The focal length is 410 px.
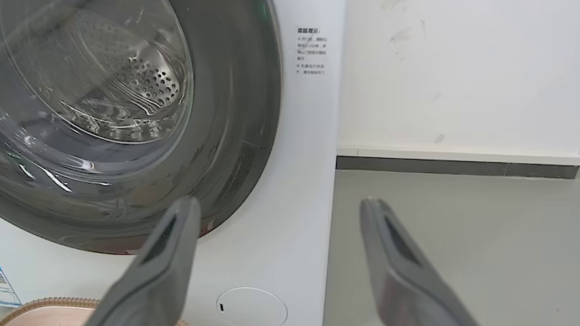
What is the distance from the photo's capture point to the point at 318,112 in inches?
17.60

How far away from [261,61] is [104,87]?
246 millimetres

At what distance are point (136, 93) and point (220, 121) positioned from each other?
0.504 feet

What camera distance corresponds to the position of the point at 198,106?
43.2 cm

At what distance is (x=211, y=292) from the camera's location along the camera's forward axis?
0.615 metres

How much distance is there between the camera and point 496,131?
1072 mm

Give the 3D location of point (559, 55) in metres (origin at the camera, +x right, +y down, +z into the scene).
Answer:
(0.616, -0.247, 0.969)

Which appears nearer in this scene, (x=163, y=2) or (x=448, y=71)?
(x=163, y=2)

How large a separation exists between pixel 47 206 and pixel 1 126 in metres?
0.120

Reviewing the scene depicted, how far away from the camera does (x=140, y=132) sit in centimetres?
52.4

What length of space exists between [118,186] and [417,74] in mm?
772

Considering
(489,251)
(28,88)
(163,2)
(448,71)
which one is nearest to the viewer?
(163,2)

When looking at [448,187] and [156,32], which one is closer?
[156,32]

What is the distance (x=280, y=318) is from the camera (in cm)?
63.3

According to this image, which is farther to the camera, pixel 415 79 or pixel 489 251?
pixel 415 79

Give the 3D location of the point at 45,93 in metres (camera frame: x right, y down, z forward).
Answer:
(-0.319, -0.090, 0.520)

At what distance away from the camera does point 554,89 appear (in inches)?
39.68

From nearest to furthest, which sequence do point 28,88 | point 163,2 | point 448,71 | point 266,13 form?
1. point 266,13
2. point 163,2
3. point 28,88
4. point 448,71

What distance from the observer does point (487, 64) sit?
0.992 m

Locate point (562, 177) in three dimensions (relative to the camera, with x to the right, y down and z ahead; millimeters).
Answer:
(727, 39, 1119)

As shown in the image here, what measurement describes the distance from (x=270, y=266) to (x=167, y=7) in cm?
35.4

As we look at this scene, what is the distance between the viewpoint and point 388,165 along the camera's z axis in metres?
1.142

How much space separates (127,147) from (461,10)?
2.580ft
